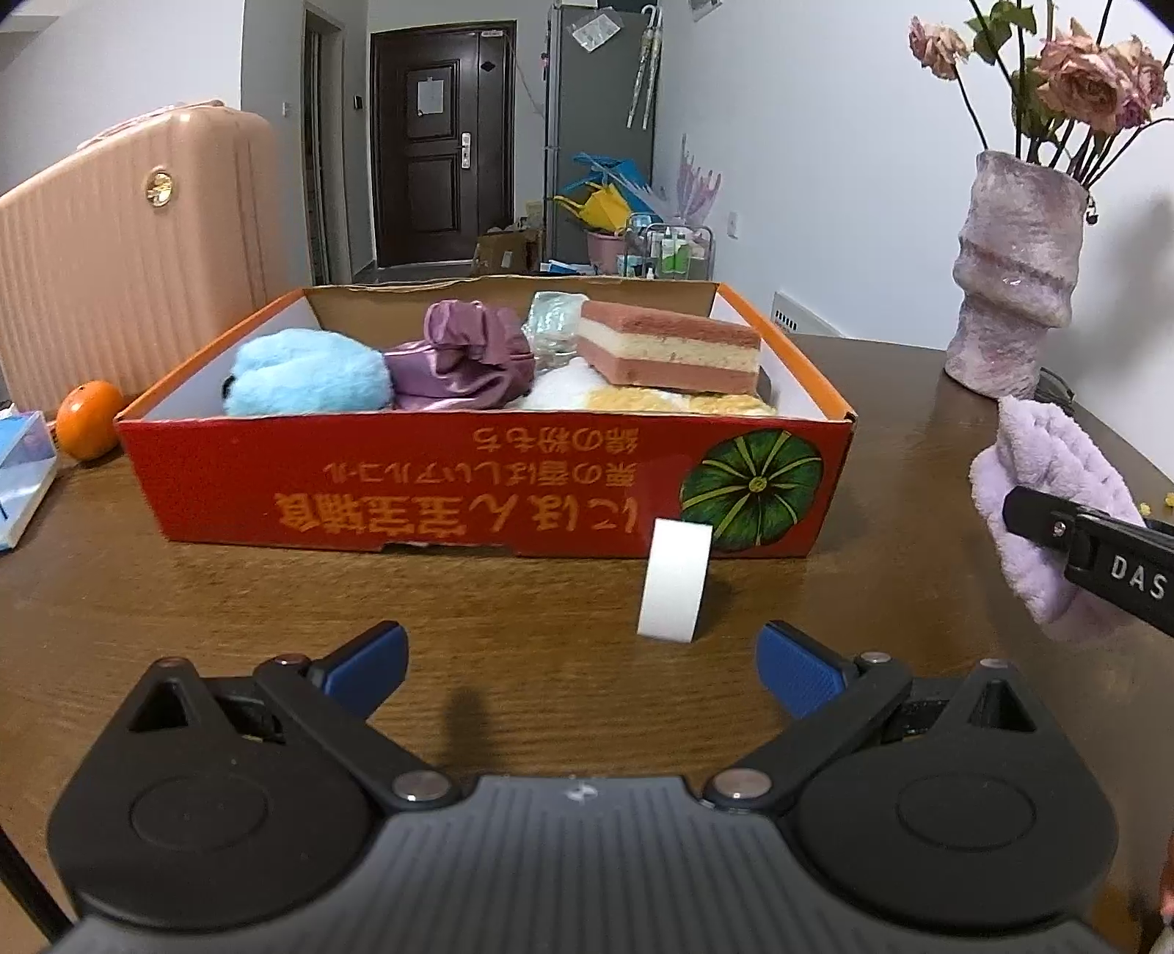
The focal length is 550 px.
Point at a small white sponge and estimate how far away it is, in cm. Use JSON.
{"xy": [676, 579], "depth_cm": 18.6}
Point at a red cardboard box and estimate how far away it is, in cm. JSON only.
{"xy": [483, 478], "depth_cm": 20.3}
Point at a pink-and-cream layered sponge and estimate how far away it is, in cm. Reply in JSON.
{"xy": [664, 352], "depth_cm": 23.0}
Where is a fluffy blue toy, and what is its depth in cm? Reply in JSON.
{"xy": [308, 382], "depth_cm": 22.2}
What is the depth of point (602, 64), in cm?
214.2
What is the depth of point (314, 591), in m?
0.206
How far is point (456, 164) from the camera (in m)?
3.801
